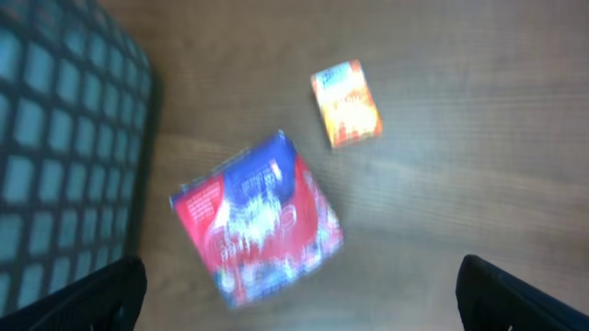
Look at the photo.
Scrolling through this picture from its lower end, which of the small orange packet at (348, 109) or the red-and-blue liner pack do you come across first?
the red-and-blue liner pack

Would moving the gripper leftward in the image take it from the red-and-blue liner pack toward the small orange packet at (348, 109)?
no

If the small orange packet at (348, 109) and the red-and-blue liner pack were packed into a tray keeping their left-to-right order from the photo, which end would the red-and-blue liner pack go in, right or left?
left

